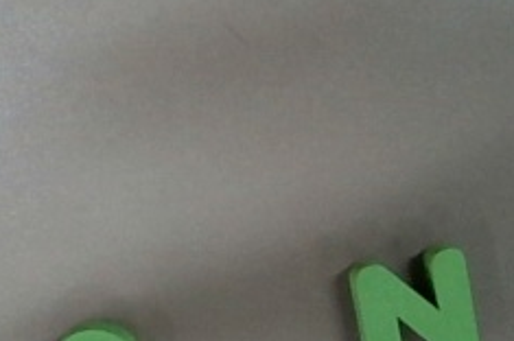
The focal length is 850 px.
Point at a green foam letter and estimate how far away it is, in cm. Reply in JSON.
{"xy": [390, 304], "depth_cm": 22.4}
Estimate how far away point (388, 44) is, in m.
0.224
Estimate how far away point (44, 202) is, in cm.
23.0
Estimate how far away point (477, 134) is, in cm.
22.7
